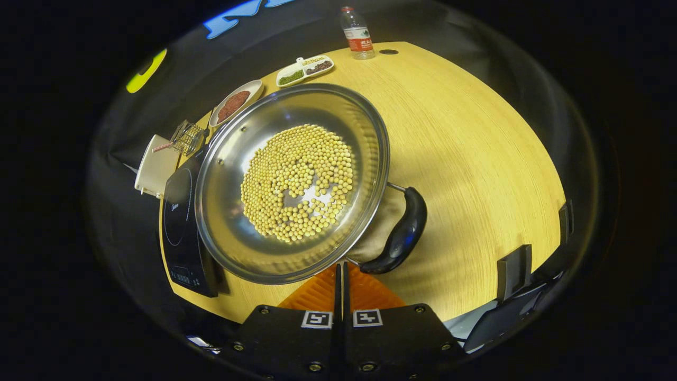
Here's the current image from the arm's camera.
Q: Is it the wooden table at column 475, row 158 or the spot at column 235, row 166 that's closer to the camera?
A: the wooden table at column 475, row 158
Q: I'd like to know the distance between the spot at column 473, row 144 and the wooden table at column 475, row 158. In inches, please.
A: 1.0 inches
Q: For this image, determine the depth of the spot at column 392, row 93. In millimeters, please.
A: 236 millimeters
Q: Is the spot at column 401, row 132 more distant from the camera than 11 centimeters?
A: yes
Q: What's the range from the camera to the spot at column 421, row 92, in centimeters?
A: 22.1 centimeters
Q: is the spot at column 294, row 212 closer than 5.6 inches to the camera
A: no
